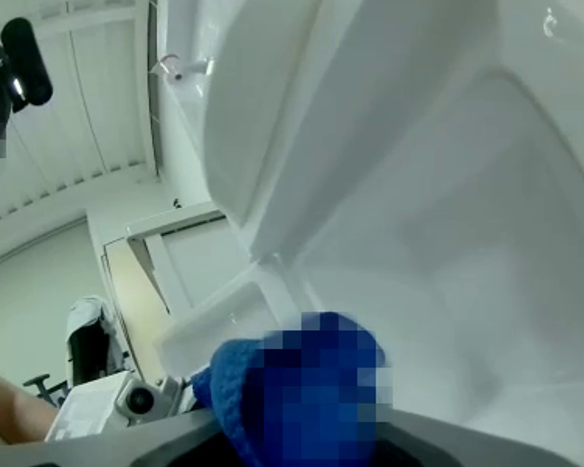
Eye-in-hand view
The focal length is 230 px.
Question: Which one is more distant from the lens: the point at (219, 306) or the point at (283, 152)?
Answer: point at (219, 306)

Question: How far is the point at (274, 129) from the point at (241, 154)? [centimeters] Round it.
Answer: 3

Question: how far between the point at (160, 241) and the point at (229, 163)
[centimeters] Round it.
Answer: 76

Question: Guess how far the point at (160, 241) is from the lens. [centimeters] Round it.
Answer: 79

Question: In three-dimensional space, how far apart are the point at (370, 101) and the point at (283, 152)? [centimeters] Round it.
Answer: 6

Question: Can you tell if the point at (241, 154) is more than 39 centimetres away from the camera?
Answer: No

